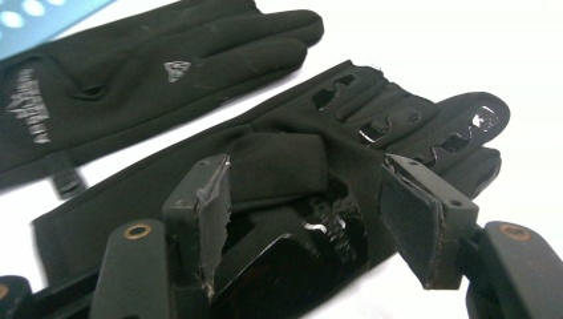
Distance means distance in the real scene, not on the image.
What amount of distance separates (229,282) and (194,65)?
0.396 ft

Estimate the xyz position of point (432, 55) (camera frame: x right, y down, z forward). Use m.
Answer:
(0.096, -0.066, 0.182)

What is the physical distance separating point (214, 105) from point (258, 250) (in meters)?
0.089

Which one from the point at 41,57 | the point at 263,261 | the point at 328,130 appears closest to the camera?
the point at 263,261

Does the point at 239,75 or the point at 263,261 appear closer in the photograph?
the point at 263,261

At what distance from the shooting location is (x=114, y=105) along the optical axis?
159 millimetres

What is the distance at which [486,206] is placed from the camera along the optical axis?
0.436ft

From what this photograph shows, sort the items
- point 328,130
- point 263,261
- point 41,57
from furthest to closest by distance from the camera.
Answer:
point 41,57
point 328,130
point 263,261

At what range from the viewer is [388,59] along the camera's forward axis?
0.596 feet

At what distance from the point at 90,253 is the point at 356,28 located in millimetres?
197

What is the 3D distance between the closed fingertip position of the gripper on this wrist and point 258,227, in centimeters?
2.7

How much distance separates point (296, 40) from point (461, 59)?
104 millimetres

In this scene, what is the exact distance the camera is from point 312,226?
12.3 centimetres

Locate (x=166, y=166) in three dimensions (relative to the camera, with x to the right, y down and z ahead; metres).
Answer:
(-0.058, 0.004, 0.145)

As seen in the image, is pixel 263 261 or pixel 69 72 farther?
pixel 69 72

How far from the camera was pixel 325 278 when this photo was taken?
0.117 m

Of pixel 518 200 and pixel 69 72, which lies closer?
pixel 518 200

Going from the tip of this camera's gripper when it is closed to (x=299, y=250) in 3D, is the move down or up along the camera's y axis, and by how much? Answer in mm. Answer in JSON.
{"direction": "down", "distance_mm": 31}

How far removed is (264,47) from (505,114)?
136 millimetres

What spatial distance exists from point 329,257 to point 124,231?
0.267 feet

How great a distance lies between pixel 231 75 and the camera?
16.4cm

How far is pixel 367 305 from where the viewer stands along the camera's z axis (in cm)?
11.6

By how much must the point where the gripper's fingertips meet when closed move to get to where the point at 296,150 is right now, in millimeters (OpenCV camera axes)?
(-1, -10, 24)

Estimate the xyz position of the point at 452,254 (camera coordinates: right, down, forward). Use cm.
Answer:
(4.0, 2.3, 6.8)

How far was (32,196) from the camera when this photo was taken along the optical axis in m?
0.146

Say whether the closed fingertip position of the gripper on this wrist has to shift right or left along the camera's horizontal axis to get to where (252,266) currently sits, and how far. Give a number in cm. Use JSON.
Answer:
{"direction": "left", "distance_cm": 2.0}

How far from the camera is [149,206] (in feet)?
0.413
